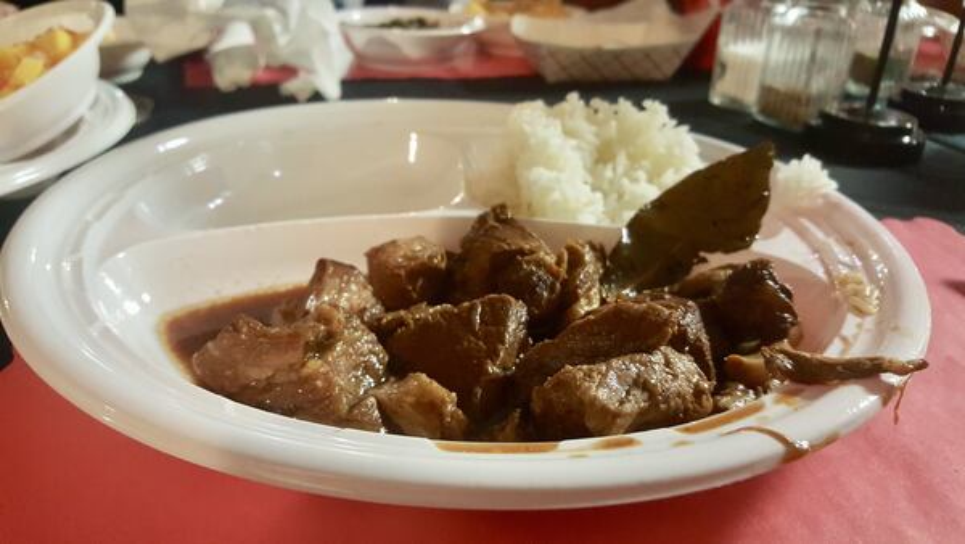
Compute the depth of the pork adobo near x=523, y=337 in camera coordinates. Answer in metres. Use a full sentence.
Looking through the camera, the pork adobo near x=523, y=337 is about 0.330 metres away.
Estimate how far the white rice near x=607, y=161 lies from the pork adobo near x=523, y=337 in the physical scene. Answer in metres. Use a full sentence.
The estimated distance from the white rice near x=607, y=161 to the pork adobo near x=523, y=337 is 0.113 metres.
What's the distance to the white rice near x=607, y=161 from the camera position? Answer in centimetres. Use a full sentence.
The camera sees the white rice near x=607, y=161 at a depth of 42.5 centimetres.
